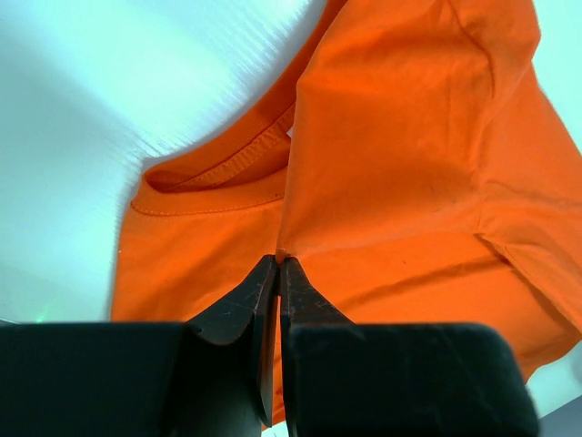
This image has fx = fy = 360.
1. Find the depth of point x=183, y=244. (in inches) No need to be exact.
9 in
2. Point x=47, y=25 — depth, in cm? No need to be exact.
16 cm
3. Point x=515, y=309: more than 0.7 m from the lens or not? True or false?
false
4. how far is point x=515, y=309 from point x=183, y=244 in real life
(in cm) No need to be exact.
39 cm
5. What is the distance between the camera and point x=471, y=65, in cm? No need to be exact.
21 cm
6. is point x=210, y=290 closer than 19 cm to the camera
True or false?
false
